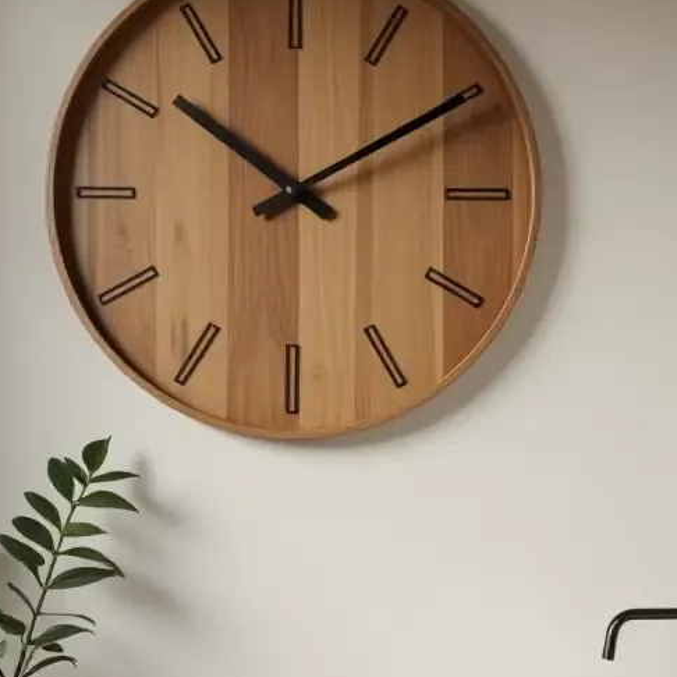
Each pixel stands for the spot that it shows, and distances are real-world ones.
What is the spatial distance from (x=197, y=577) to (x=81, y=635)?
0.64ft

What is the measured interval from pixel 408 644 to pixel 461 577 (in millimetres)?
128

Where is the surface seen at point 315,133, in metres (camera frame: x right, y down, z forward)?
(-0.03, -0.31, 2.76)

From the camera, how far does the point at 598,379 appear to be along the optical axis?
2.76m

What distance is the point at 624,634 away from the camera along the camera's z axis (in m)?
2.74

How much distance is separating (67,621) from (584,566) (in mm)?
778

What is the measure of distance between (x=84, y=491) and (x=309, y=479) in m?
0.34

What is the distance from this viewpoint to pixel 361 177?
2754 millimetres

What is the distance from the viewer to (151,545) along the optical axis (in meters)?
2.74

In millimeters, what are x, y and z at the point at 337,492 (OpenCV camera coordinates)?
(-1, 231, 2750)

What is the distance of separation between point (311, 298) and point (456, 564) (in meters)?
0.45

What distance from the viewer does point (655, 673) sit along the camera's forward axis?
2735 mm

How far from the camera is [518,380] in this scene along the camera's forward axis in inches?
109

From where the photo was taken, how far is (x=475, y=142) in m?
2.76

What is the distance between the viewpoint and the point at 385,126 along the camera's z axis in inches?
109

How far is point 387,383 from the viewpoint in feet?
8.97

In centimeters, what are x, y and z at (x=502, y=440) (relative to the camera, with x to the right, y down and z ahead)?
(24, 15, 275)
